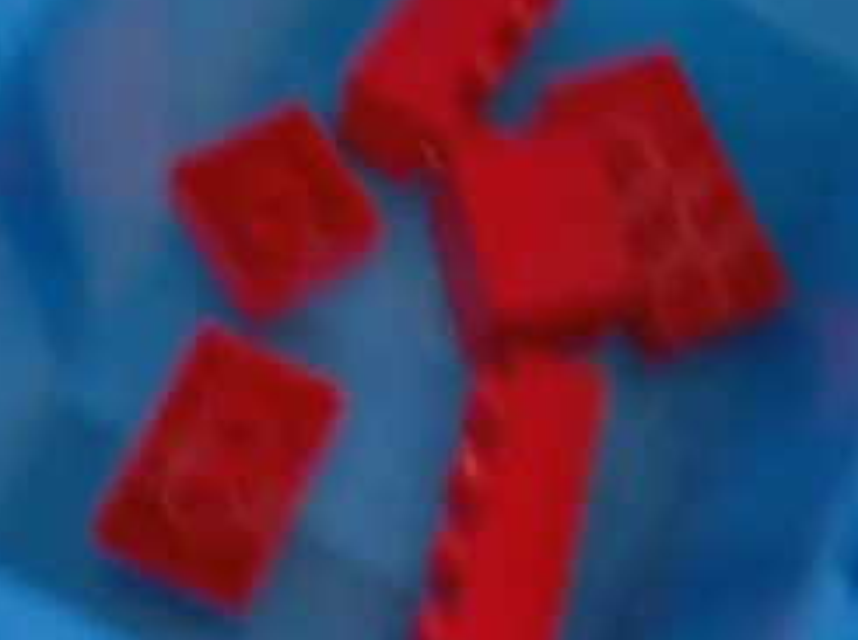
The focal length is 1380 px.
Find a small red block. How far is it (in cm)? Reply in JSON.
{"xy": [716, 281], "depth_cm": 29.4}
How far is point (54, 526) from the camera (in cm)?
27.4
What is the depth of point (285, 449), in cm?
26.4
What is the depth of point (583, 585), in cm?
29.4
